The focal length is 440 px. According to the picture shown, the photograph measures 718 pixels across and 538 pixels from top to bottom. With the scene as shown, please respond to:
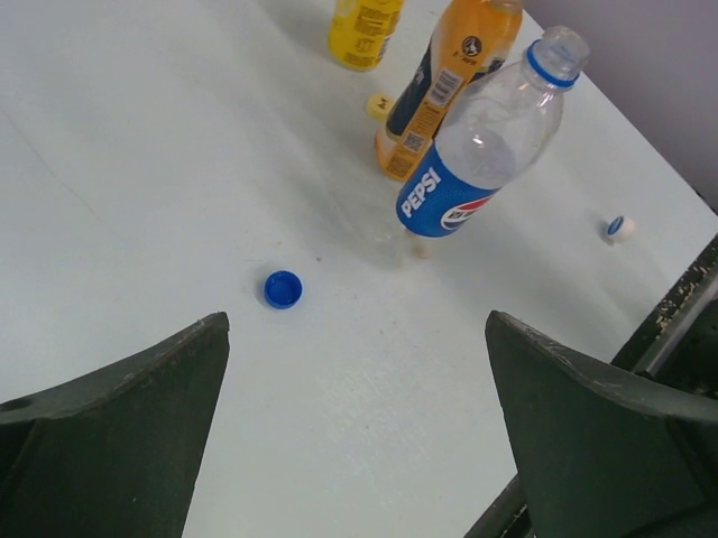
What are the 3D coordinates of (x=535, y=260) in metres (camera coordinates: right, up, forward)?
(0.184, 0.013, 0.465)

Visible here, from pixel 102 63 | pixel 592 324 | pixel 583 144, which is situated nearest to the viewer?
pixel 102 63

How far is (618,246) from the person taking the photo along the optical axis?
0.513 metres

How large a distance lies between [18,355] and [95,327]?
4.8cm

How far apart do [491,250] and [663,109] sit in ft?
1.375

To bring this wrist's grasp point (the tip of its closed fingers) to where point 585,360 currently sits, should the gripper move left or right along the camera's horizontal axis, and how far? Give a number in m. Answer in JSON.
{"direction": "right", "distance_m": 0.053}

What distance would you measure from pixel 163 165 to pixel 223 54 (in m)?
0.152

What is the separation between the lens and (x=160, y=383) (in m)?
0.104

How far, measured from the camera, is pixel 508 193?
49.2cm

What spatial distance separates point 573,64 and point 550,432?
210mm

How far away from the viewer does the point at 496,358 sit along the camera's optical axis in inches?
5.51

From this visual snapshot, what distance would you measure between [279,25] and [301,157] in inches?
7.10

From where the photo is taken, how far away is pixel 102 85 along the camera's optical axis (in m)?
0.393

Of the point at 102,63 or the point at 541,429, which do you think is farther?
the point at 102,63

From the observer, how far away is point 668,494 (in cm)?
6.1

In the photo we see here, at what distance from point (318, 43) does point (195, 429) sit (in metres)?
0.482

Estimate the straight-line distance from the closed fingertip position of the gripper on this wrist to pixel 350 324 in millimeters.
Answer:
227

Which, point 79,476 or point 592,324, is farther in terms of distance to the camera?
point 592,324

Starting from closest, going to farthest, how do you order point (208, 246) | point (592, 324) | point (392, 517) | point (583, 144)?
point (392, 517) < point (208, 246) < point (592, 324) < point (583, 144)

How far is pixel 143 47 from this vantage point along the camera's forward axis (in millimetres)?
423

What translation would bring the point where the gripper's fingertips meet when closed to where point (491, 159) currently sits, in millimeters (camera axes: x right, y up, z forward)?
(82, 88, 123)

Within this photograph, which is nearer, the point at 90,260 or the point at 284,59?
the point at 90,260

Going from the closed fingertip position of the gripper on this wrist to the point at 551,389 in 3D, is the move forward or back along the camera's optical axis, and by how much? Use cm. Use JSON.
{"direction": "back", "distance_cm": 5.1}

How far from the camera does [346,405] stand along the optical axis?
13.66 inches

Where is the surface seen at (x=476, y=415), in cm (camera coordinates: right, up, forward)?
(9.8, -12.3, 37.7)

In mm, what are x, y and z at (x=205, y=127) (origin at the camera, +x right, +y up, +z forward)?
(-147, 136, 408)

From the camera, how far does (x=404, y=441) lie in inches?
13.76
